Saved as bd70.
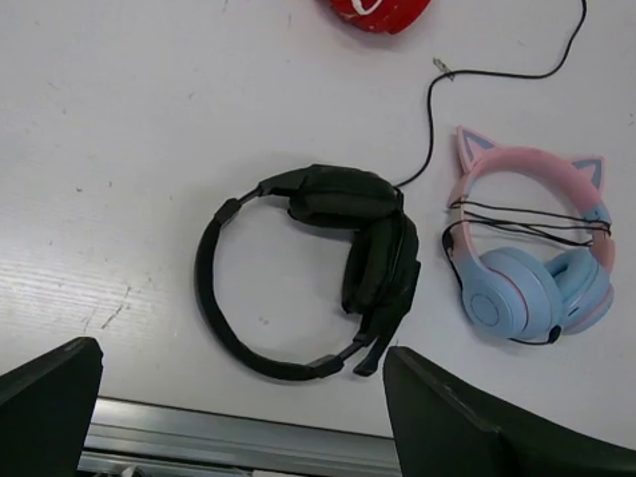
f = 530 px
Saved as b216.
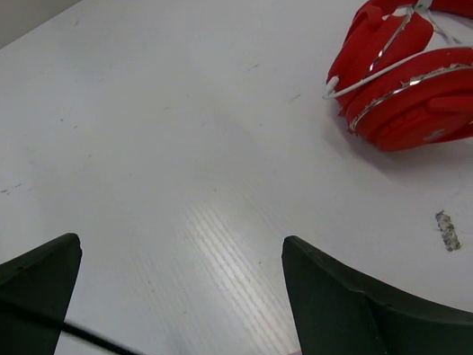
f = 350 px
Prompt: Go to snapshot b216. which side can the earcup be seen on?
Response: right

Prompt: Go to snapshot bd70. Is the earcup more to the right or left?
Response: right

